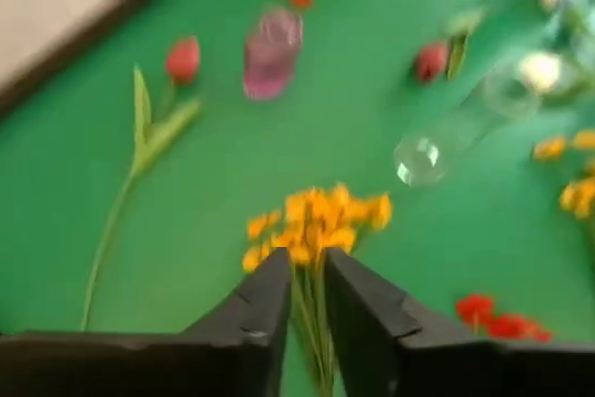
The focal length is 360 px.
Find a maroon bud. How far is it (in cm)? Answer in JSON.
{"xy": [432, 56], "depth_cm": 41.9}
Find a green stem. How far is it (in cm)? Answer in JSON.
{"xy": [119, 203], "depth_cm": 36.4}
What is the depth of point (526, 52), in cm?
47.7
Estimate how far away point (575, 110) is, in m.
0.459
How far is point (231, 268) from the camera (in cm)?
35.9
